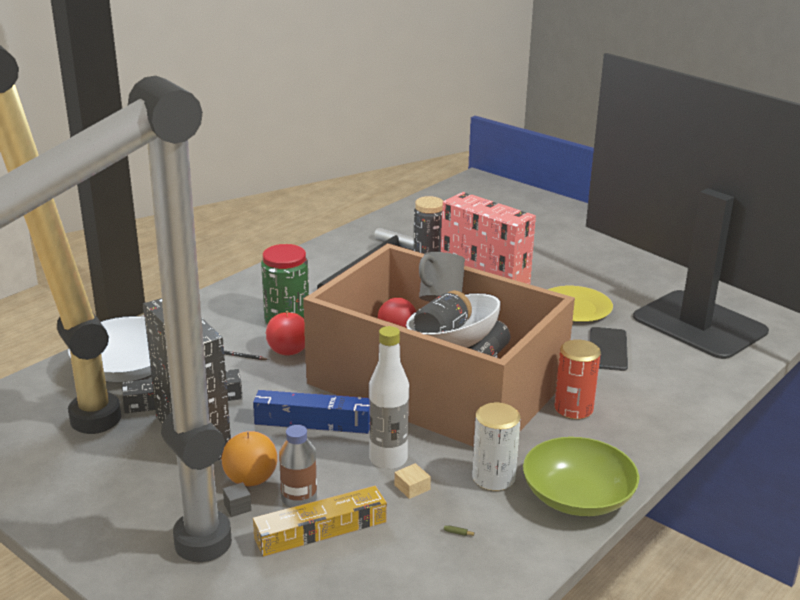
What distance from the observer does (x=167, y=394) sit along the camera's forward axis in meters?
1.67

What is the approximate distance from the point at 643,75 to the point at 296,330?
801 mm

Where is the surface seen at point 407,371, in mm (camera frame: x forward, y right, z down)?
(1705, 12, 116)

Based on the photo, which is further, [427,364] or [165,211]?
[427,364]

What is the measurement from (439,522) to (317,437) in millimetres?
281

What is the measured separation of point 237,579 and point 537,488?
0.46 meters

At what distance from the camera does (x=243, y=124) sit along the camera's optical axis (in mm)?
4543

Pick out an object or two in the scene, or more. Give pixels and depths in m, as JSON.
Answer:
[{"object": "monitor", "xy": [700, 194], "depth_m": 1.918}, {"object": "bottle", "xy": [389, 404], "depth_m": 1.582}]

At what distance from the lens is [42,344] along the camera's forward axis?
3.55m

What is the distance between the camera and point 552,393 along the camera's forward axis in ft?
5.97

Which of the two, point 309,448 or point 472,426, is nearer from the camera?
point 309,448

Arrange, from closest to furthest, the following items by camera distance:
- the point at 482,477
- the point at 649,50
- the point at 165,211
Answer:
1. the point at 165,211
2. the point at 482,477
3. the point at 649,50

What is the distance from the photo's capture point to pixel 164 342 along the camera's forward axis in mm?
1611

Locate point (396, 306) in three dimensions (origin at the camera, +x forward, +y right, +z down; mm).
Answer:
(1851, -6, 11)

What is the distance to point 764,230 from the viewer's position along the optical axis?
187.2 centimetres

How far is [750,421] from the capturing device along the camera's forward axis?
2491 millimetres

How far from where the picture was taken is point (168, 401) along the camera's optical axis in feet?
5.49

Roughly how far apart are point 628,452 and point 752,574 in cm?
115.8
